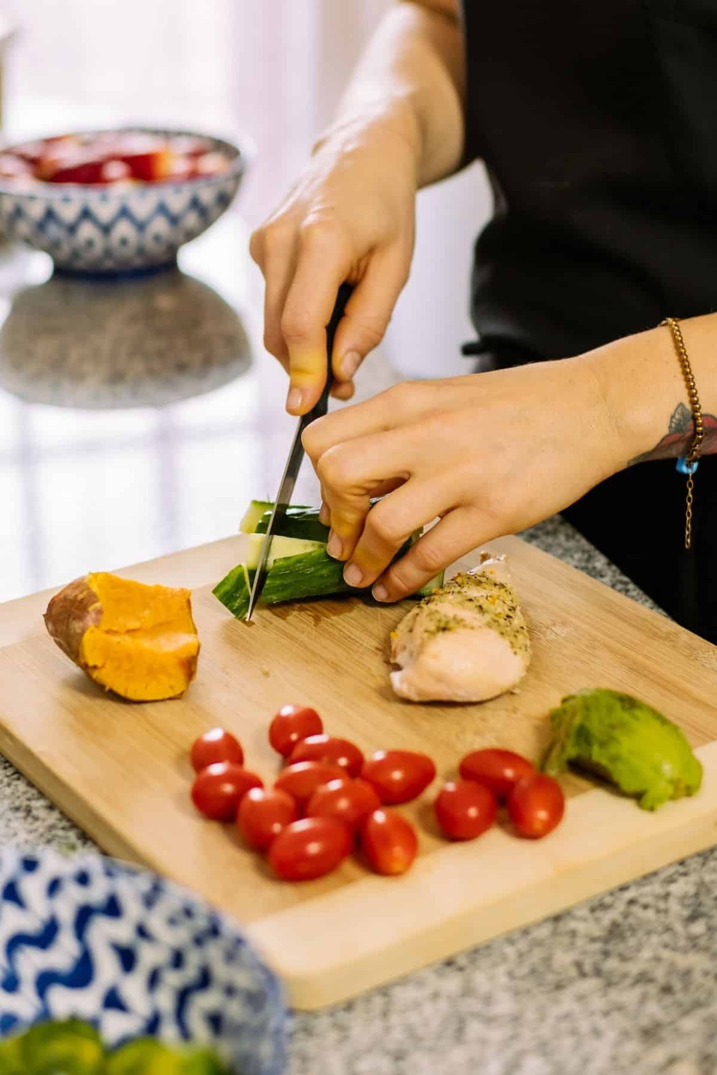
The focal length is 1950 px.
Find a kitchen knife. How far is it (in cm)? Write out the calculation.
Pixel: (298, 451)
Edge pixels: (246, 619), (349, 284)
Span in pixels = sqrt((349 - 246)^2 + (619 - 284)^2) = 350 px
Physical span: about 16.9 cm
Distance = focal length * physical span / span in pixels = 1950 * 16.9 / 350 = 94.2 cm
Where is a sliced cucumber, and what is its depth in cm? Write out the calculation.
Pixel: (290, 562)
Edge pixels: (215, 586), (441, 573)
Span in pixels = sqrt((441 - 215)^2 + (586 - 573)^2) = 226 px
Physical span: about 10.5 cm
Distance = focal length * physical span / span in pixels = 1950 * 10.5 / 226 = 90.6 cm
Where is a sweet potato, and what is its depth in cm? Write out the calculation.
Pixel: (127, 634)
Edge pixels: (52, 599), (196, 669)
Span in pixels = sqrt((196 - 52)^2 + (669 - 599)^2) = 160 px
Physical span: about 6.8 cm
Distance = focal length * physical span / span in pixels = 1950 * 6.8 / 160 = 82.9 cm
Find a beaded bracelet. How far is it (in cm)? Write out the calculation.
Pixel: (696, 418)
Edge pixels: (675, 317), (690, 545)
Span in pixels = sqrt((690 - 675)^2 + (545 - 317)^2) = 228 px
Physical span: about 10.5 cm
Distance = focal length * physical span / span in pixels = 1950 * 10.5 / 228 = 89.8 cm
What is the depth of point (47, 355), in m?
1.227
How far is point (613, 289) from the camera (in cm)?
103.4
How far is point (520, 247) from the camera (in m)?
1.105
